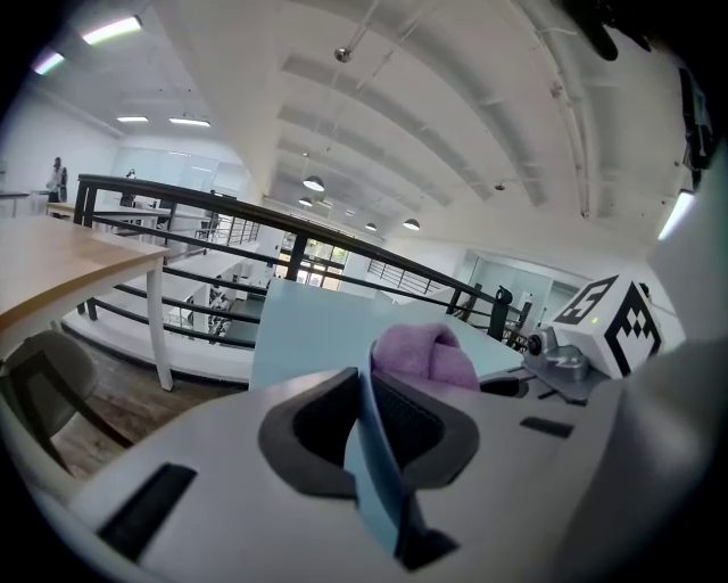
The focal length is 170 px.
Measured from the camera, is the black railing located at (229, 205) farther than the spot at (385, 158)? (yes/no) No.
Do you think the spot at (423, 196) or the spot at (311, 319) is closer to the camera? spot at (311, 319)
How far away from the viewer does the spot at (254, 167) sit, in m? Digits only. 3.57
